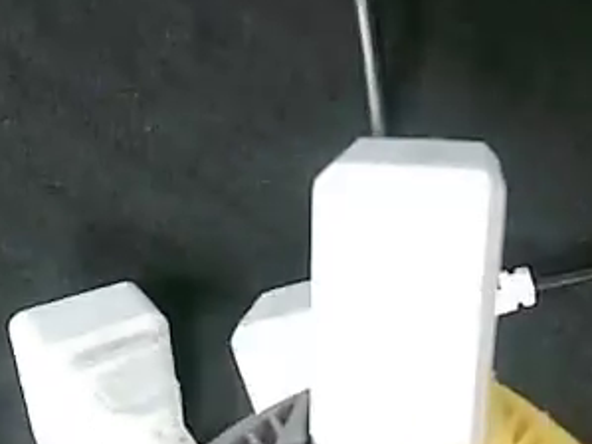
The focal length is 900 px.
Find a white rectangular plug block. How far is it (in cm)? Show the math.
Pixel: (402, 339)
Endpoints: (312, 361), (492, 363)
Size in the image = sqrt((492 - 312)^2 + (363 - 361)^2) = 180 px
Actual size ≈ 2.4 cm
Depth = focal length * actual size / size in the image = 900 * 2.4 / 180 = 12.0 cm
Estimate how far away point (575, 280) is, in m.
0.193
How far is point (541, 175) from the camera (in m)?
0.191
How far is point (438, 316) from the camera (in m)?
0.113
